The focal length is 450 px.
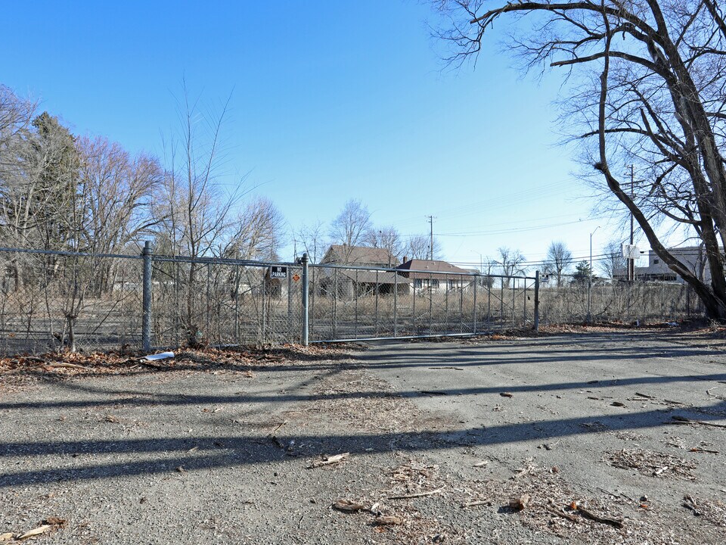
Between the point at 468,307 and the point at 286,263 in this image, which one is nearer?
the point at 286,263

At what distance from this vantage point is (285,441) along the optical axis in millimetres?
3981

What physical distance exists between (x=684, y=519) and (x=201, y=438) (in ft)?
11.9

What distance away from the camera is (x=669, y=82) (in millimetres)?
14894

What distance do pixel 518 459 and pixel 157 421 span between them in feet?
11.2

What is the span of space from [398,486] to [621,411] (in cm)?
344

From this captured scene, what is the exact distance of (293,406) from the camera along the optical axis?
5161mm

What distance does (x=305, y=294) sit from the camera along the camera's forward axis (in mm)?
9188

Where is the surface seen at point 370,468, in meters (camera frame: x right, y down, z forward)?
(0.06, 1.50, 3.42)

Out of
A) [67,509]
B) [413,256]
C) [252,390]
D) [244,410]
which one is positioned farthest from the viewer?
[413,256]

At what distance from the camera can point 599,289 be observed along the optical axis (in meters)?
19.1

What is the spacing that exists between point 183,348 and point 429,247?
183 feet

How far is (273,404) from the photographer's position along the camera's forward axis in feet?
17.2

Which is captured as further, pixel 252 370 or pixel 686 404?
pixel 252 370

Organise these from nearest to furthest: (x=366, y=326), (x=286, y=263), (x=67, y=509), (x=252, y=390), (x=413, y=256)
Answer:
(x=67, y=509)
(x=252, y=390)
(x=286, y=263)
(x=366, y=326)
(x=413, y=256)

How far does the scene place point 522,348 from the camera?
1093 centimetres

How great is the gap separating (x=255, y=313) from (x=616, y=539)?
7421 millimetres

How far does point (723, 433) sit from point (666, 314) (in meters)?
18.8

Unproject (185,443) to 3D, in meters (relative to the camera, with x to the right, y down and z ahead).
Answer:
(-1.53, 1.48, 3.86)

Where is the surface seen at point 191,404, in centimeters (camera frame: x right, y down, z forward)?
(-198, 152, 515)

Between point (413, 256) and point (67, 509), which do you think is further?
point (413, 256)

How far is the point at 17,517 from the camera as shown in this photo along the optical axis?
259cm

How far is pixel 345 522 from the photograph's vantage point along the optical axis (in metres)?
2.64
